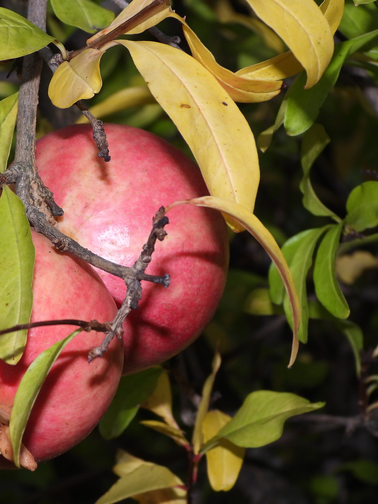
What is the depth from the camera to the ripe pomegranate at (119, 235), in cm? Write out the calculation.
Opposite edges: (81, 123), (183, 350)
Real size parallel to the image plane ~ 8.2 cm
Size in the image = sqrt((183 - 81)**2 + (350 - 123)**2) = 249 px
Focal length ~ 2800 px
Distance from the camera = focal length * real size / size in the image = 2800 * 8.2 / 249 = 92.2 cm
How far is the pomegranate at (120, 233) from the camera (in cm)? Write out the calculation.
Opposite edges: (82, 123), (185, 348)
Real size parallel to the image plane ~ 8.1 cm
Size in the image = sqrt((185 - 82)**2 + (348 - 123)**2) = 247 px
Distance from the camera = focal length * real size / size in the image = 2800 * 8.1 / 247 = 91.8 cm
